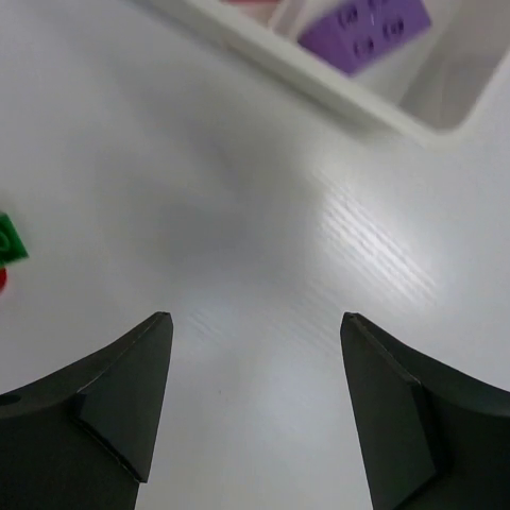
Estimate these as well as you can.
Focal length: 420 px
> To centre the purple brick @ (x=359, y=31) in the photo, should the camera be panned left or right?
right
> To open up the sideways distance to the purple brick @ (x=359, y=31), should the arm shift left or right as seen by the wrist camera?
left
